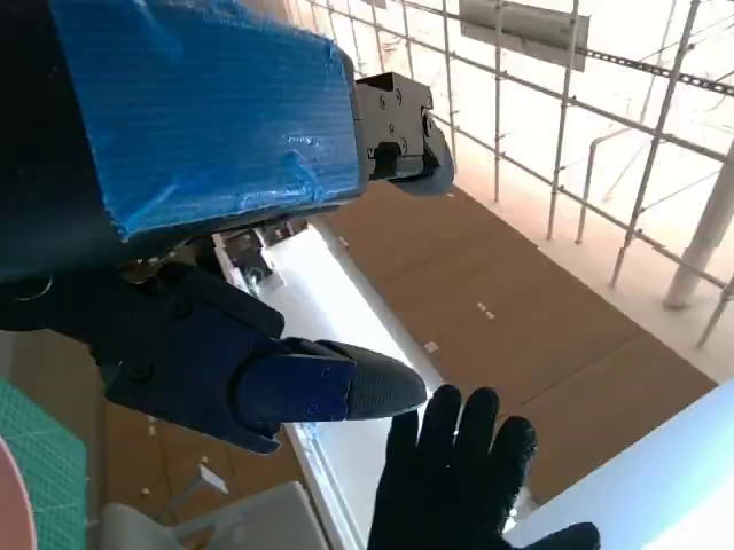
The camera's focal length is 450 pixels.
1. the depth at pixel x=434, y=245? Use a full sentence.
The range from the camera to pixel x=434, y=245 is 272 cm.
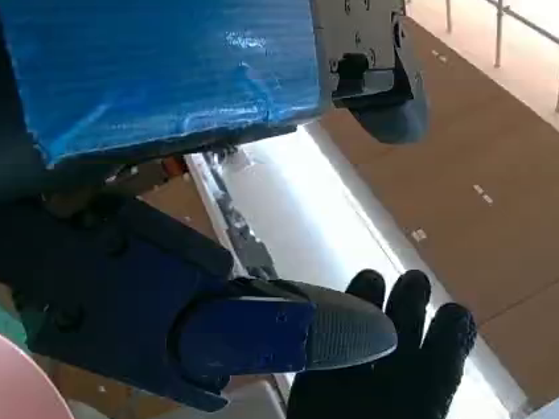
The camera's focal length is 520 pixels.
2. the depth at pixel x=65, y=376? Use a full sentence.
The range from the camera to pixel x=65, y=376 is 190 cm.
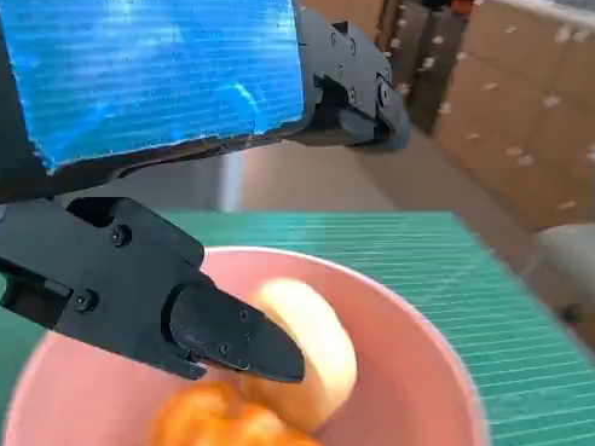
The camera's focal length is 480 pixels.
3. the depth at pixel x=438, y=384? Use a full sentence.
The range from the camera to pixel x=438, y=384 is 23 cm.
